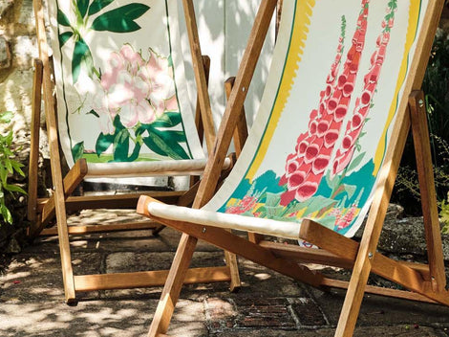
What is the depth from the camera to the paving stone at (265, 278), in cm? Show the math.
Edge pixels: (241, 277), (304, 285)
Actual span parallel to the image plane ~ 23.8 cm
Apparent span = sqrt((304 - 241)**2 + (285 - 277)**2) = 64 px
Focal length ~ 890 px
Distance from the camera = focal length * actual span / apparent span = 890 * 23.8 / 64 = 331.0 cm
